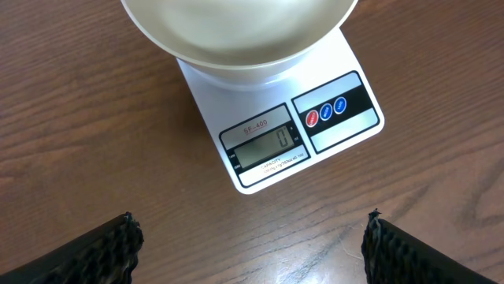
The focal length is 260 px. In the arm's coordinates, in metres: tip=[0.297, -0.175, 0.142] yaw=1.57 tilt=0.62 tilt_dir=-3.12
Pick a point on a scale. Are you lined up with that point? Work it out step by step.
Scale: pixel (282, 122)
Where the gripper would land, going straight down: (254, 204)
Error right in the picture ≈ 0.024 m
Error up in the picture ≈ 0.074 m
Picture right, in the arm's axes = (cos(yaw), sin(yaw)) = (cos(1.57), sin(1.57)) = (0.001, 1.000)
Picture up, in the arm's axes = (-sin(yaw), cos(yaw)) = (-1.000, 0.001)
Move = error right * picture right + error up * picture up = 0.024 * (0.001, 1.000) + 0.074 * (-1.000, 0.001) = (-0.074, 0.024) m
New position = tip + move = (0.297, -0.175) + (-0.074, 0.024) = (0.223, -0.151) m
Length of the move = sqrt((-0.074)^2 + 0.024^2) = 0.078 m
Lined up (within 0.02 m)? 0.078 >= 0.02, so no
